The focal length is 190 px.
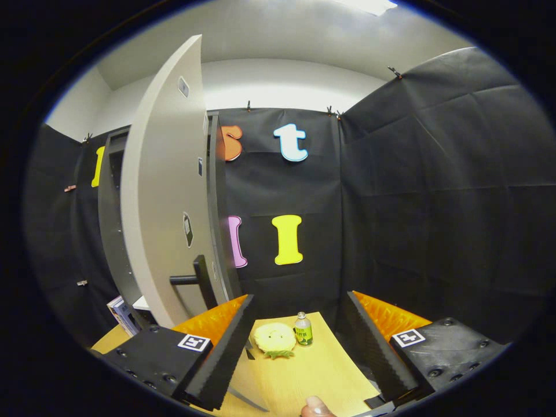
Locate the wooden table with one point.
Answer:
(310,376)

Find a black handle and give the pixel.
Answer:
(196, 280)

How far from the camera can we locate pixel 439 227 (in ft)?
0.868

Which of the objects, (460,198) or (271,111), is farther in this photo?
(271,111)

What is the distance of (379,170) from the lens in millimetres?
432

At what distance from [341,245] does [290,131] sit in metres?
0.450

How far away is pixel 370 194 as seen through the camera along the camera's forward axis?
469 millimetres

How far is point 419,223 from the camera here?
31.3cm

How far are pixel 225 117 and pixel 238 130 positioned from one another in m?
0.077

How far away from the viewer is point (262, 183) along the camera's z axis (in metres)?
0.537

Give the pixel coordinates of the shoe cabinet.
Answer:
[109, 231]

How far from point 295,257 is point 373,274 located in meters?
0.230

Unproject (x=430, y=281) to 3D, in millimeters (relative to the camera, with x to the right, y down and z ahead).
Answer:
(305, 170, 266)

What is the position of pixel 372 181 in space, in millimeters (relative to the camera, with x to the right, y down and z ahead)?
(251, -86, 463)

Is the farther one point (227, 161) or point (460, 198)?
point (227, 161)

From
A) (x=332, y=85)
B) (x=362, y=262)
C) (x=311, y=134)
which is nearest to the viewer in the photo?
(x=362, y=262)

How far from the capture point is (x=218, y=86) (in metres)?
0.665

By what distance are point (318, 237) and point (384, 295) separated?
0.274 meters

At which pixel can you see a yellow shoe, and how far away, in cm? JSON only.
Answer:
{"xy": [274, 339], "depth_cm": 27.9}

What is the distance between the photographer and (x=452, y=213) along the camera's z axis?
237mm

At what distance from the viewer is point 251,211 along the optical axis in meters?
0.526

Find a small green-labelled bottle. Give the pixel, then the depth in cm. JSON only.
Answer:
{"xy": [303, 330], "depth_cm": 28.8}
